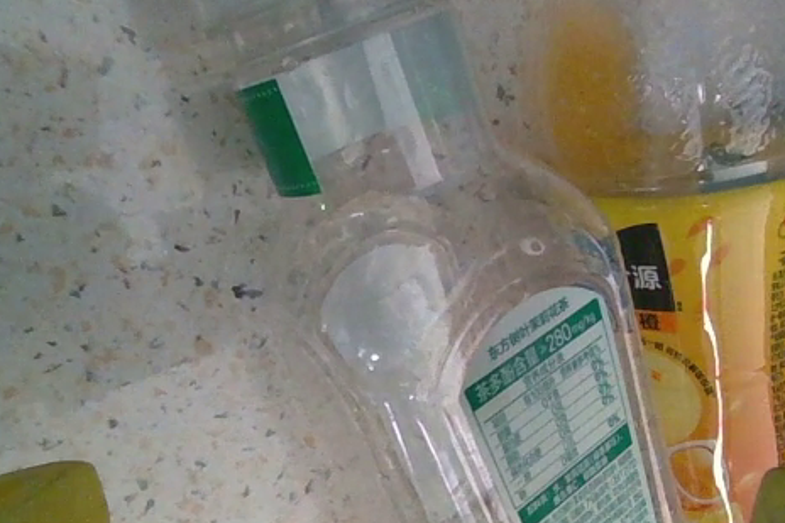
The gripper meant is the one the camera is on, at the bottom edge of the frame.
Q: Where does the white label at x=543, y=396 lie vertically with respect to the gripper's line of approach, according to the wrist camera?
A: 0.3 centimetres up.
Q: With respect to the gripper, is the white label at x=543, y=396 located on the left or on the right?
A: Right.
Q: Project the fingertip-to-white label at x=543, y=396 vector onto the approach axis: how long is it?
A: 1.8 centimetres.
